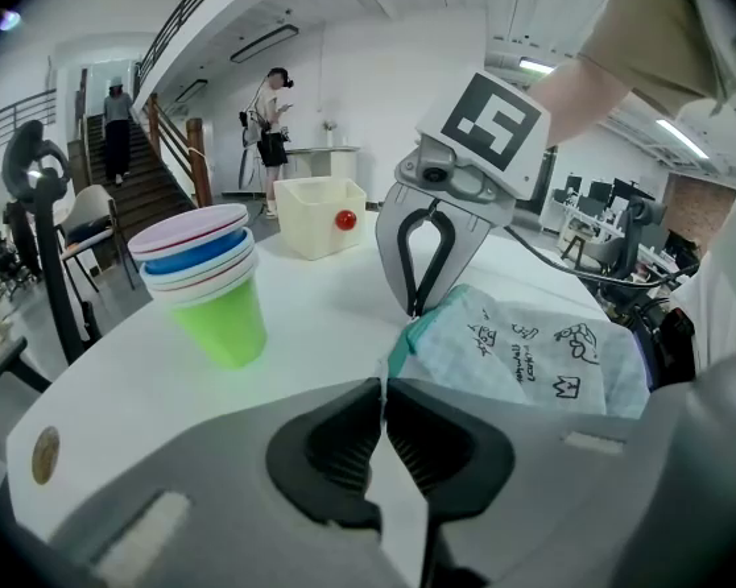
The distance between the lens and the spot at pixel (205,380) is 13.2 centimetres.
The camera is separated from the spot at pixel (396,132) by 187.3 centimetres.
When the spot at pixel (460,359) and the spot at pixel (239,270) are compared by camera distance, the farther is the spot at pixel (460,359).
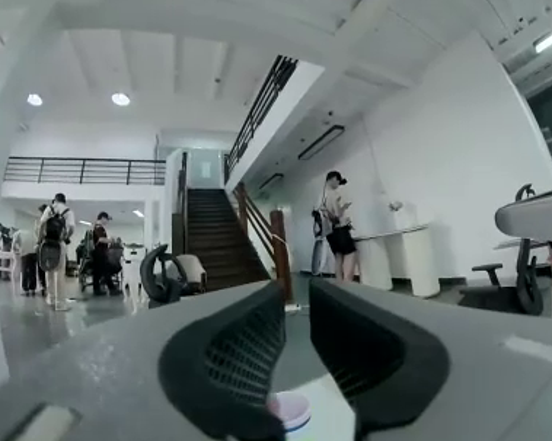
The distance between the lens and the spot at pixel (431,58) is 179.0 centimetres.
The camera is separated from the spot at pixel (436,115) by 196.5 centimetres.
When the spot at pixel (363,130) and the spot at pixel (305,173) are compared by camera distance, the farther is the spot at pixel (305,173).
